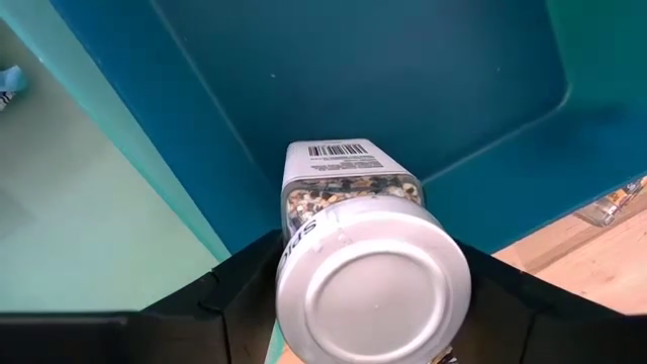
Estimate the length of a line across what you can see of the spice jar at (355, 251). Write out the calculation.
Real span ≈ 3.9 cm
Endpoints: (283, 251), (462, 251)
Span in pixels = 462 − 283 = 179 px
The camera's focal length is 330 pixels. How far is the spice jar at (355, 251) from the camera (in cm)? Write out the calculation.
Depth = focal length × real span ÷ span in pixels = 330 × 3.9 ÷ 179 = 7.2 cm
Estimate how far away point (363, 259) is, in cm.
6.7
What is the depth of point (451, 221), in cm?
14.8
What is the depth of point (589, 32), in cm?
14.9
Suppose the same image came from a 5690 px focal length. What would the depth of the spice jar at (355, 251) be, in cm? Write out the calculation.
Depth = focal length × real span ÷ span in pixels = 5690 × 3.9 ÷ 179 = 124.0 cm
